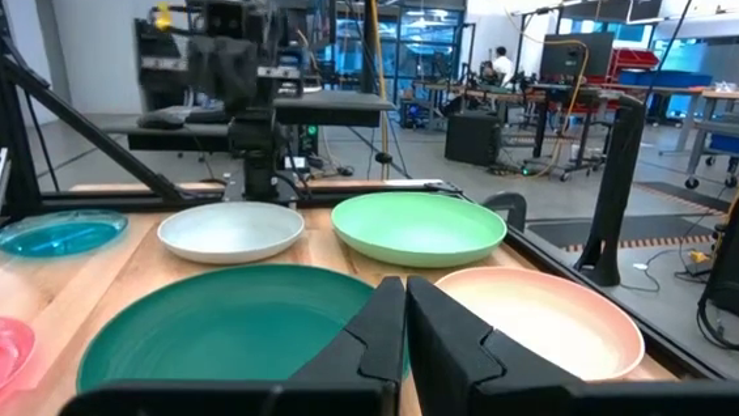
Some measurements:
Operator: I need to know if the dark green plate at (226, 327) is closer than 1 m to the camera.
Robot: yes
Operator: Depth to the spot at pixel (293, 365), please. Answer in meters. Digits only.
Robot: 0.35
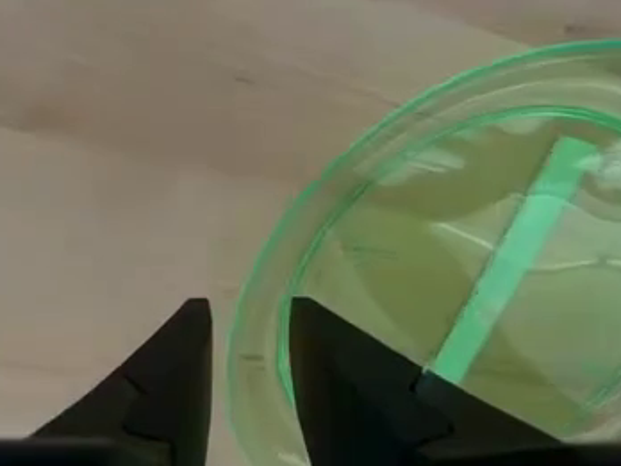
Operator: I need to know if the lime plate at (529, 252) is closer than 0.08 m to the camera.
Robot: no
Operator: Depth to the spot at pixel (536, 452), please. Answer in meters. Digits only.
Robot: 0.05
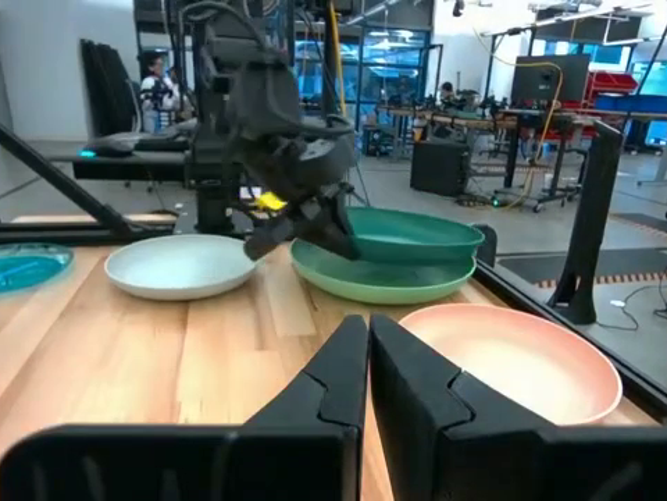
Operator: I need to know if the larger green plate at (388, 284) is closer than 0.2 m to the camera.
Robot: no
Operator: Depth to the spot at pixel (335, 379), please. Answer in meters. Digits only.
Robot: 0.07
